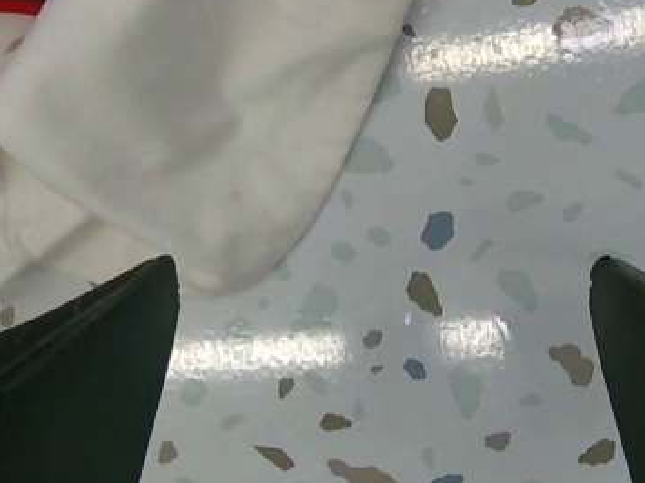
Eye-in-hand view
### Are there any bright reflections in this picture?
Yes, several bright streaks of light are reflecting off the shiny surface.

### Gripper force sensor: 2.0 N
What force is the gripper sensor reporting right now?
The gripper force sensor reads 2.0 N.

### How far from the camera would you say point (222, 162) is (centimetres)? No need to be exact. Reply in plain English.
In this image, the depth of point (222, 162) is roughly 30 cm.

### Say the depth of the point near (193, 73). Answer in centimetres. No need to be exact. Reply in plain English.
In camera coordinates, the point near (193, 73) has a depth of 28 cm.

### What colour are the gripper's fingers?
They are very dark, close to black.

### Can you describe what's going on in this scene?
A piece of pale fabric lies on a glossy, speckled surface, with a bit of red showing at the top left corner. Two dark gripper fingers reach in from the left and right edges, and nothing is visibly held between them.

